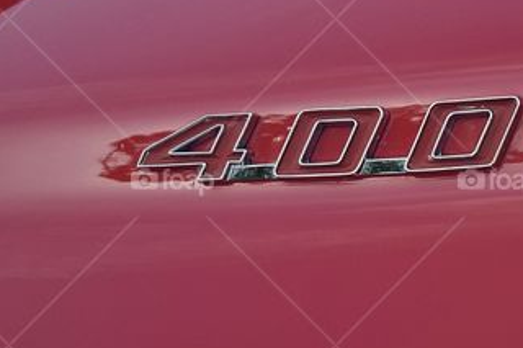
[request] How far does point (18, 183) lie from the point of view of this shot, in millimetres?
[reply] Approximately 667 millimetres.
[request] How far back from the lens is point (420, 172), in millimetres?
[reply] Approximately 628 millimetres.
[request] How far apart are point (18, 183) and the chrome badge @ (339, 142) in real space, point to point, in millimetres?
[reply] Approximately 102 millimetres.
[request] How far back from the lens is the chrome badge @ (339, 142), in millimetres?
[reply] Approximately 640 millimetres.
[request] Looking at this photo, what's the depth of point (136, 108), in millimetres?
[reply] Approximately 667 millimetres.
